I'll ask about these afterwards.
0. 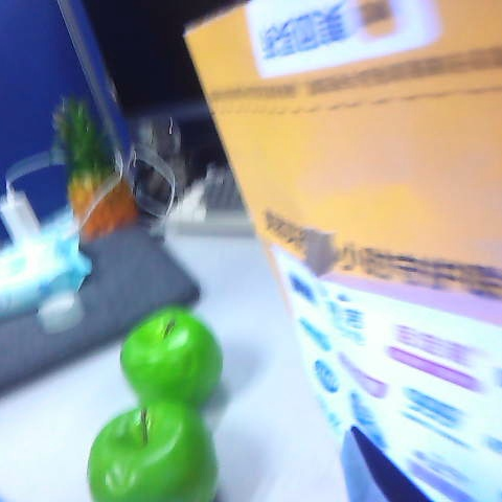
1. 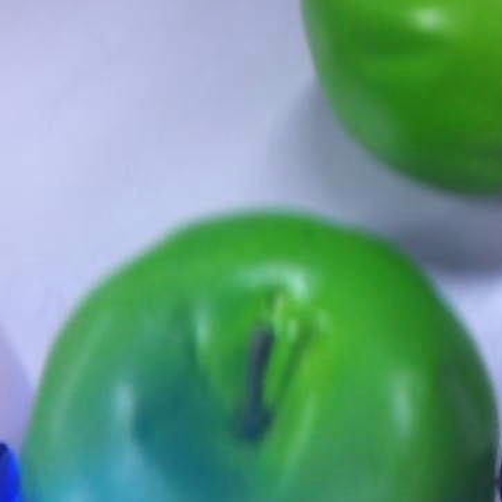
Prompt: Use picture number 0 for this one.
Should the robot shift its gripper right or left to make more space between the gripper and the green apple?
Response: right

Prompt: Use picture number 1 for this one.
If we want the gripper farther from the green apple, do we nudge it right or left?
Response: left

